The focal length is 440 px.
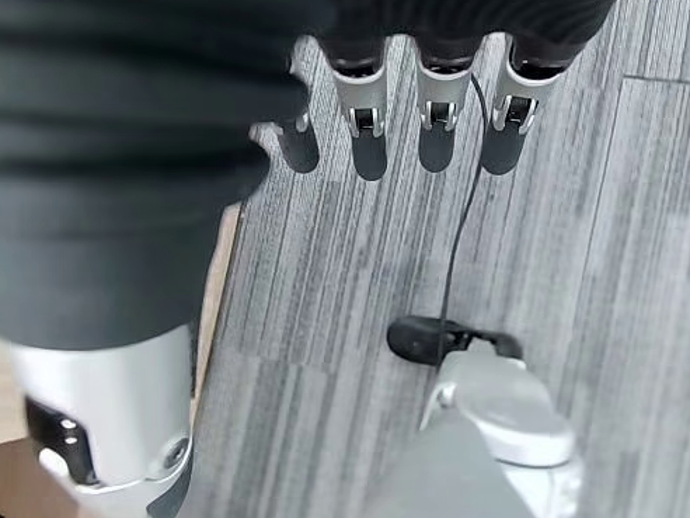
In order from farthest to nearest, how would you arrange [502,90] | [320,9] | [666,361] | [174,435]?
[666,361] → [502,90] → [174,435] → [320,9]

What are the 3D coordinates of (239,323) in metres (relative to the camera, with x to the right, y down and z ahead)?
(-0.163, 0.099, 0.673)

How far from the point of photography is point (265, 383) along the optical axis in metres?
0.657

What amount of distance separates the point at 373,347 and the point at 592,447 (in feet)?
1.019

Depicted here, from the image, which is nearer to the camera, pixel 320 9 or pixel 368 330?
pixel 320 9

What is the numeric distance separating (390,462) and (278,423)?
0.563ft

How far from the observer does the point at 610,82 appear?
60.6 cm

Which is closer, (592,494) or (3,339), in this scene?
(3,339)

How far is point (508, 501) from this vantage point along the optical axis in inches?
8.96

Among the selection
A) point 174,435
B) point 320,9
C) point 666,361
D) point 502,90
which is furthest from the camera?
point 666,361

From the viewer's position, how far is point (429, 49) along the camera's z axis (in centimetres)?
12.5

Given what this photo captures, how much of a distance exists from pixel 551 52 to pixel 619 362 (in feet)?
1.925

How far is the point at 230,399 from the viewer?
2.183ft

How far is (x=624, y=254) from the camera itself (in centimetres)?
58.3

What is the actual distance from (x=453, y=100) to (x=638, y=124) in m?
0.575

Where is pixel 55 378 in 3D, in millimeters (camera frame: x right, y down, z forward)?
(-43, 18, 66)

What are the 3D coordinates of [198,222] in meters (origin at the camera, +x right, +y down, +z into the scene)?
(-0.022, -0.005, 0.066)

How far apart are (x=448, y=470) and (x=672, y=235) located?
0.512 m

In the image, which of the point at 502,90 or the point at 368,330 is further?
the point at 368,330

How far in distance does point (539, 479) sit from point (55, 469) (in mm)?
324

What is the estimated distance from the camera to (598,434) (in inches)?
22.43

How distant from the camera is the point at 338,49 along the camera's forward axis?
11.5 centimetres

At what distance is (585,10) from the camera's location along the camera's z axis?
0.275 feet
